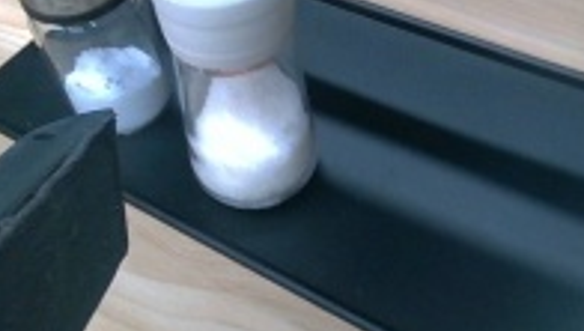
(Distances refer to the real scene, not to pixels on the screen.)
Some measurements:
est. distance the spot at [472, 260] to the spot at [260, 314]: 4.1 inches.
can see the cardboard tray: No.
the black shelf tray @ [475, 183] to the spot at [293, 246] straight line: 3.9 inches.
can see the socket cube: No.
